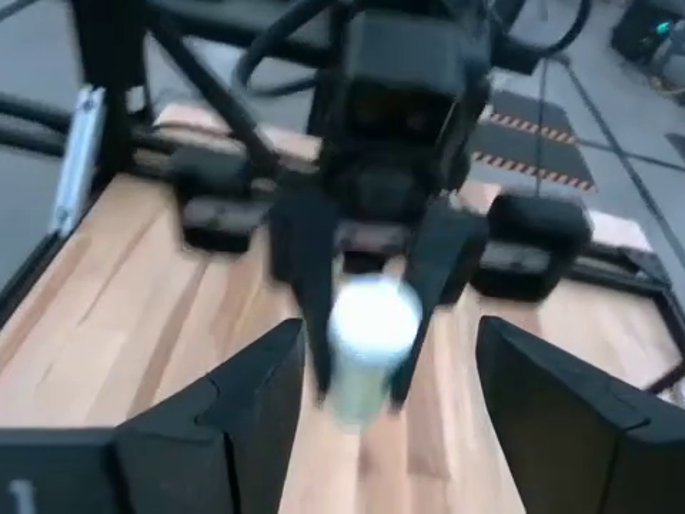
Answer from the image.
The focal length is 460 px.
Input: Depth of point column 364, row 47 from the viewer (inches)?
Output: 6.9 in
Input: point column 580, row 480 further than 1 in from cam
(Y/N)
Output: Y
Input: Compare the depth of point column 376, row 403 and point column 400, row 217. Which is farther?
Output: point column 400, row 217
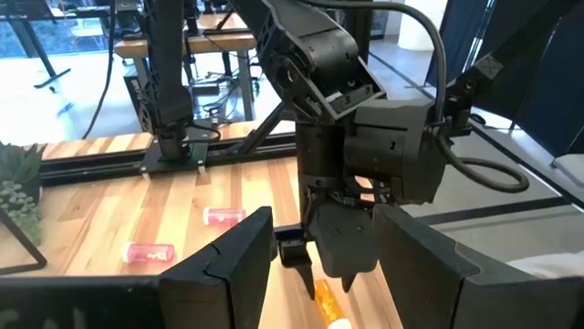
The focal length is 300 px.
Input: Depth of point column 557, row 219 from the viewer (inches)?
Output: 62.7 in
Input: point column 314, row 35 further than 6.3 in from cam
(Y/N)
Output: Y
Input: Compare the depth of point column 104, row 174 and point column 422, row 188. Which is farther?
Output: point column 104, row 174
